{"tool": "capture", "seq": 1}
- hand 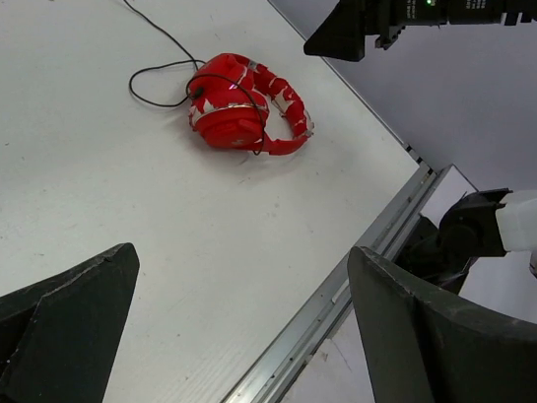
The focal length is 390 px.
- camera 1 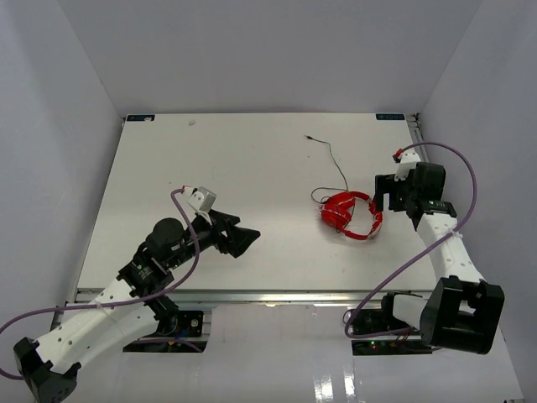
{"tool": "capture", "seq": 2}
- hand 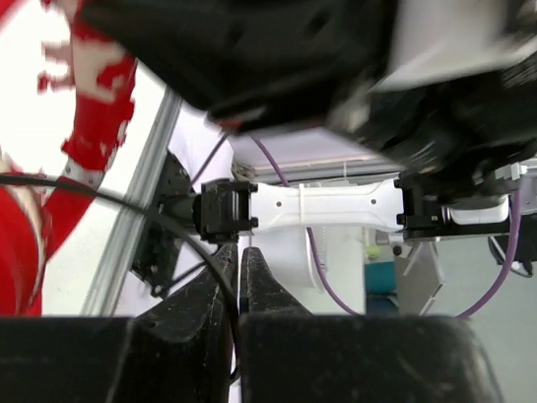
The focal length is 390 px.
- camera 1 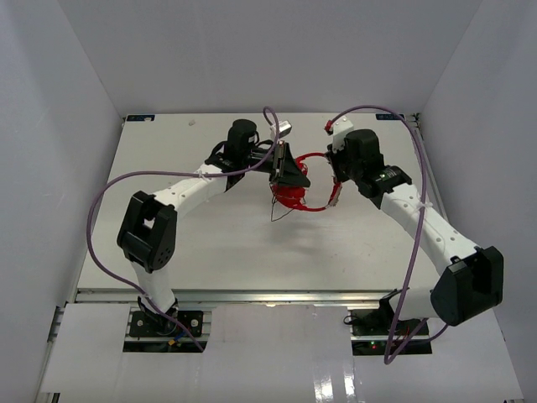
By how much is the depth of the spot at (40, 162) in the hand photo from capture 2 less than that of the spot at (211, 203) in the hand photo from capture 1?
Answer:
0.071 m
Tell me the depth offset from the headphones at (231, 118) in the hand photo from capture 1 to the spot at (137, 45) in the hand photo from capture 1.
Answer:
0.073 m
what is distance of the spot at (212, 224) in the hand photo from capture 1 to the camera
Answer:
0.426 m
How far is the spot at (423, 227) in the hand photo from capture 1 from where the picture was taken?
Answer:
0.609 m
